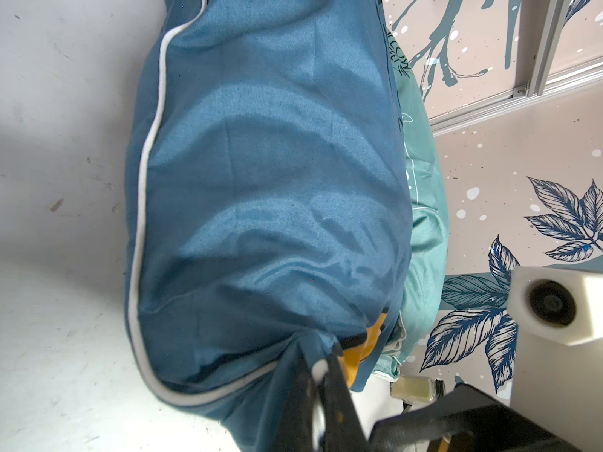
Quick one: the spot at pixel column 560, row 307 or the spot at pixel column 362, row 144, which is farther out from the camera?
spot at pixel column 362, row 144
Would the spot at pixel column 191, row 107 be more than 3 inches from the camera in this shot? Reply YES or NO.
YES
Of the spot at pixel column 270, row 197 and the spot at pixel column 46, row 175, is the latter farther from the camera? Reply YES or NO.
YES
